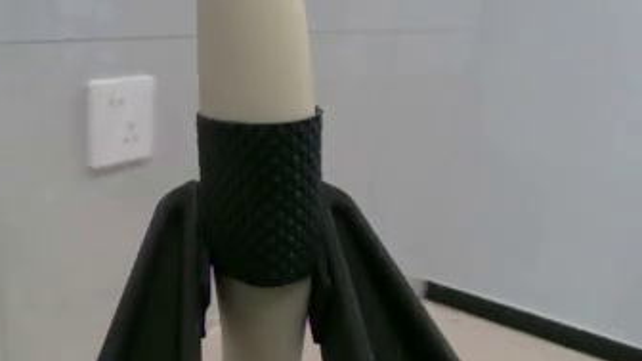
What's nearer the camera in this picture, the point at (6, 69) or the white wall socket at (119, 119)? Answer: the point at (6, 69)
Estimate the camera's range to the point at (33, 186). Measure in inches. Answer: 20.5 in
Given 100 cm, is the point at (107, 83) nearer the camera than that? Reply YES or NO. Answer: YES
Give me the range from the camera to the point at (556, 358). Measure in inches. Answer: 36.2 in
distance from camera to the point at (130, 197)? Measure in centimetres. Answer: 63.3 cm
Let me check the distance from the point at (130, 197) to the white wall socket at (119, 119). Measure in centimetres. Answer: 9.8 cm
